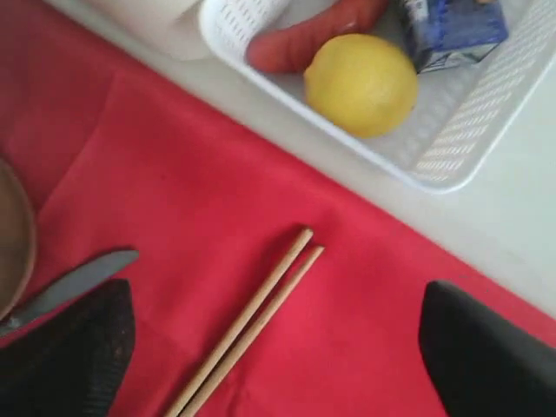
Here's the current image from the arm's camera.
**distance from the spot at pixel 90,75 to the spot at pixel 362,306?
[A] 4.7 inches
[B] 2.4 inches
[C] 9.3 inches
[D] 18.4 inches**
C

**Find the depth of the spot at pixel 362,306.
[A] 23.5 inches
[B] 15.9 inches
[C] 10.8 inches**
C

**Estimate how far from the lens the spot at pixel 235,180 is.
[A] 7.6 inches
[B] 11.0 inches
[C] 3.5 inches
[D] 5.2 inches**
B

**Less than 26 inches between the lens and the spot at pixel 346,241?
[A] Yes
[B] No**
A

